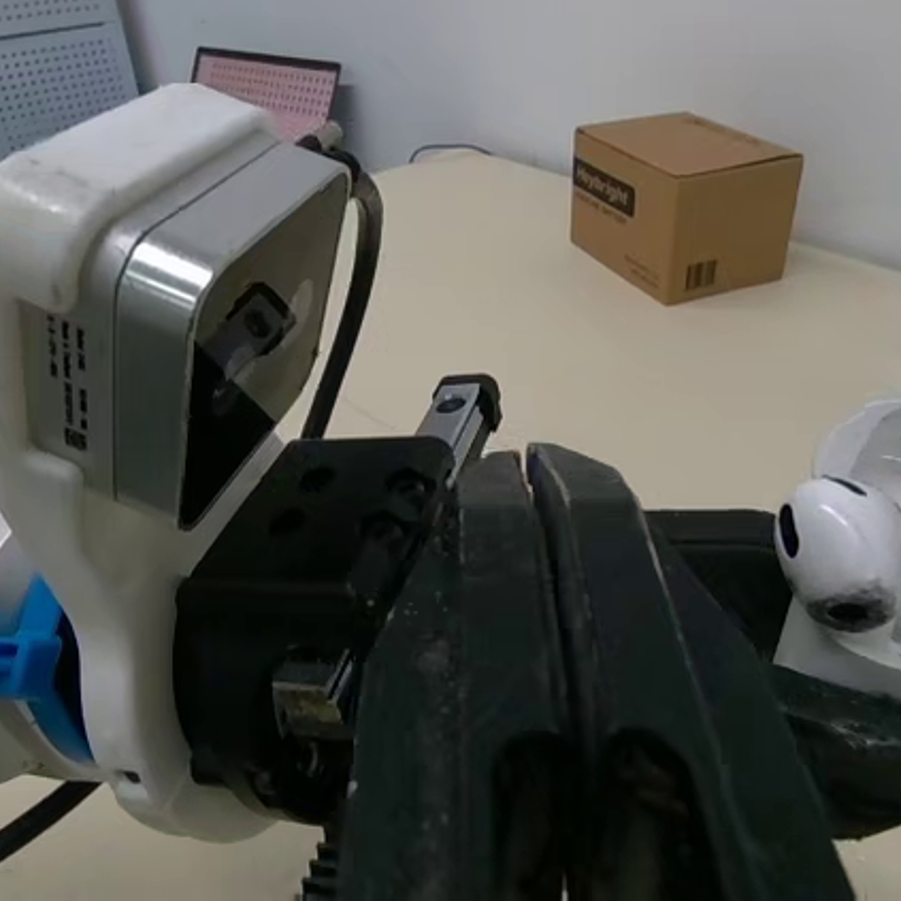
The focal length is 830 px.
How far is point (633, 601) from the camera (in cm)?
6.6
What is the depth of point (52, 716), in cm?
15.8
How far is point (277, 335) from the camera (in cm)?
12.5
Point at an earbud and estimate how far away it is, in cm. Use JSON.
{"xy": [842, 529], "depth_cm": 10.2}
